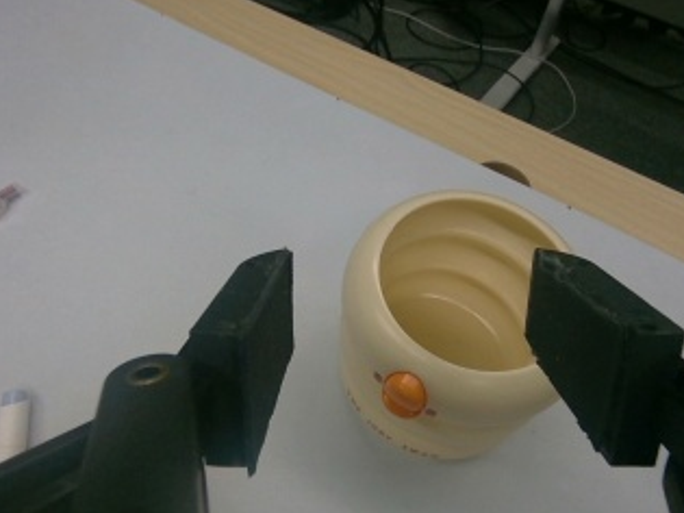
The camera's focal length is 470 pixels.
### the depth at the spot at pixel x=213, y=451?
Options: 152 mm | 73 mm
73 mm

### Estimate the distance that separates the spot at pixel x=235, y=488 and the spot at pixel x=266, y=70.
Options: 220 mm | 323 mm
323 mm

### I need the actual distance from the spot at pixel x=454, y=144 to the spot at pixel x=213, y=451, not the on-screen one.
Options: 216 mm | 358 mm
358 mm

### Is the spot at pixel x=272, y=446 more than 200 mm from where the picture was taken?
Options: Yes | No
Yes

